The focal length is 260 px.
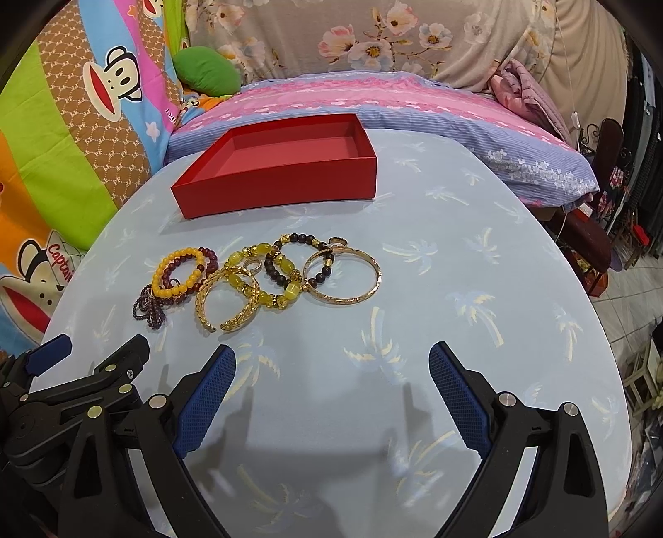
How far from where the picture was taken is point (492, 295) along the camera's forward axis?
0.184 m

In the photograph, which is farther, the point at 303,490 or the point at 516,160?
the point at 516,160

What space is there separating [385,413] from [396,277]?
108mm

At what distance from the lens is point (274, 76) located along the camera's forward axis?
3.172 feet

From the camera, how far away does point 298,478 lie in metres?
0.112

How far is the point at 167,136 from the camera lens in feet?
1.584

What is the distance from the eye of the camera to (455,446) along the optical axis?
11.6 cm

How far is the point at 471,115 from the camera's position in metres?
0.511

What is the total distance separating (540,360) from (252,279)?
0.775ft

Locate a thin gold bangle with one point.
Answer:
[343, 276]

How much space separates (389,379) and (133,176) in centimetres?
57.2

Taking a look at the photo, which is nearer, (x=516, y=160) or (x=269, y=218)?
(x=269, y=218)

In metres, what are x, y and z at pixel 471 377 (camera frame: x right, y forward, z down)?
(0.053, 0.082, 0.038)

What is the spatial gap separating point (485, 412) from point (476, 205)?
0.890 ft

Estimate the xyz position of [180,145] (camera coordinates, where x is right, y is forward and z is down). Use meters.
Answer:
(-0.385, 0.501, -0.336)

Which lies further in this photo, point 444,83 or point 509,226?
point 444,83

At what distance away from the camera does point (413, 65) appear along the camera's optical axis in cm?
89.2

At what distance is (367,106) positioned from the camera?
49.0 centimetres
